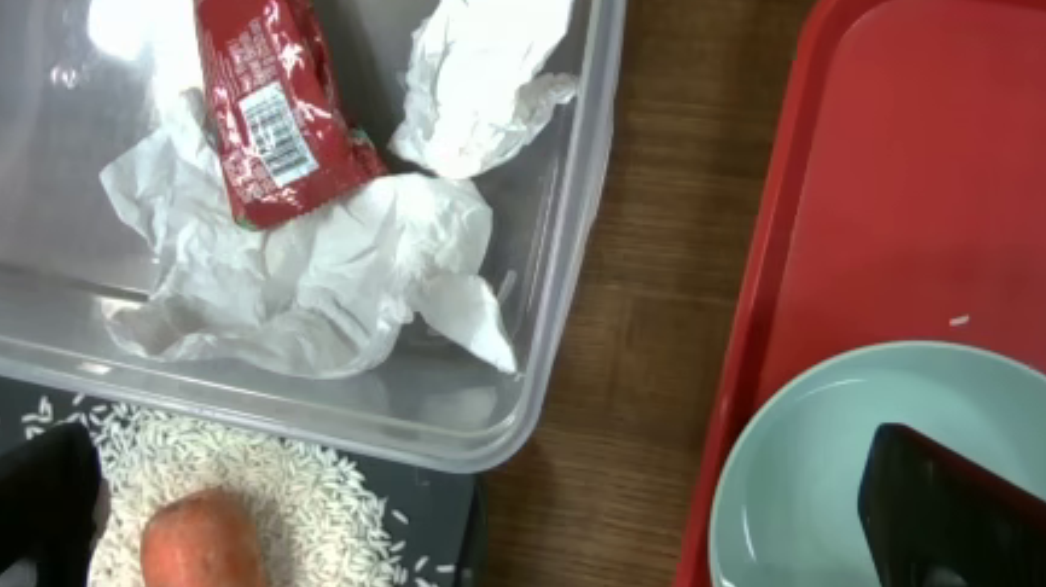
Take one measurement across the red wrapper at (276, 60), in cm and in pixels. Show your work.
Physical span: about 4.5 cm
Edge pixels: (206, 83), (324, 45)
Span in pixels = sqrt((324 - 206)^2 + (83 - 45)^2) = 124 px
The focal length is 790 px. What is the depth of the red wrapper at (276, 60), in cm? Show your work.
Depth = focal length * physical span / span in pixels = 790 * 4.5 / 124 = 28.7 cm
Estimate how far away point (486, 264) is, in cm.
28.4
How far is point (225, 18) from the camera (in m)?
0.274
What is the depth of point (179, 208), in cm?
27.9
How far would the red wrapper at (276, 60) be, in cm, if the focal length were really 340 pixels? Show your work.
Depth = focal length * physical span / span in pixels = 340 * 4.5 / 124 = 12.3 cm
